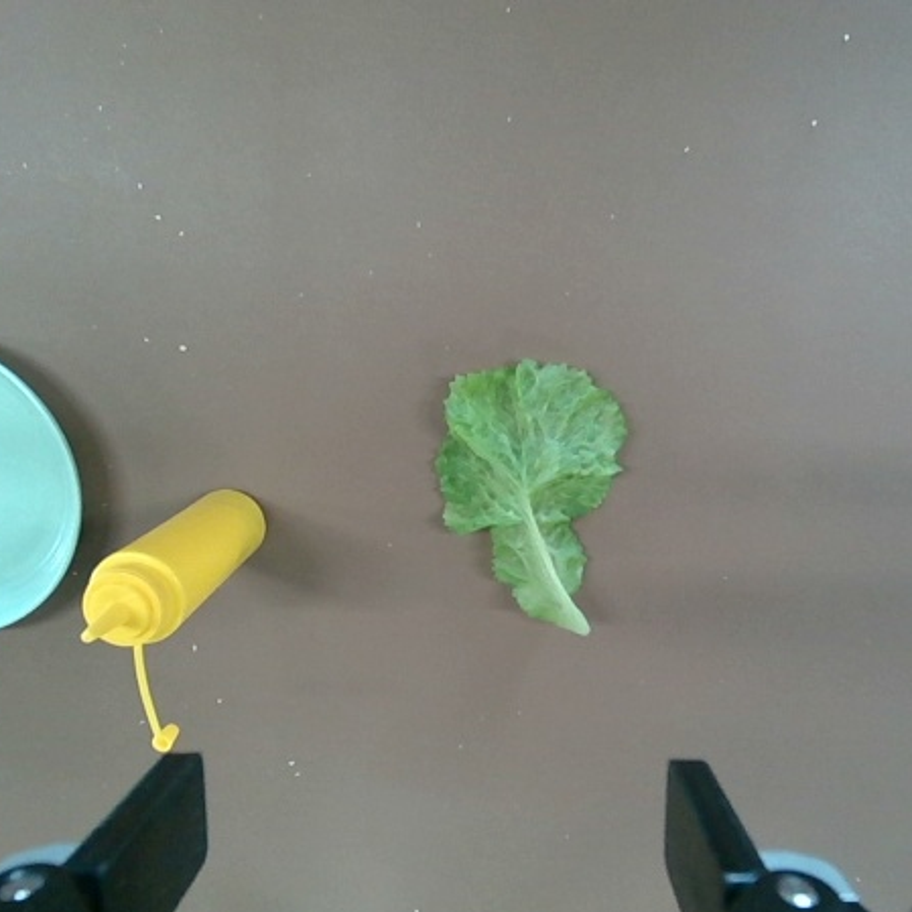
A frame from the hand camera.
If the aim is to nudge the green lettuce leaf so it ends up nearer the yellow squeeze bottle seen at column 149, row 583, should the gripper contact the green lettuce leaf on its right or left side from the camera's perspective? Right.
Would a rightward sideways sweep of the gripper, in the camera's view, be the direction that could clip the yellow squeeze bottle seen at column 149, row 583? No.
